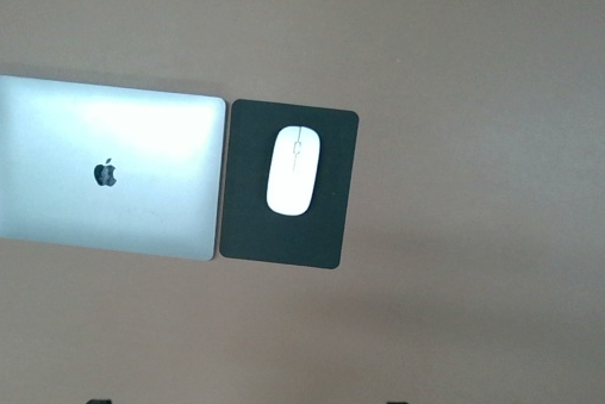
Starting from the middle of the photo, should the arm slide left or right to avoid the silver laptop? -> right
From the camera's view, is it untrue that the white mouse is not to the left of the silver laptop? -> no
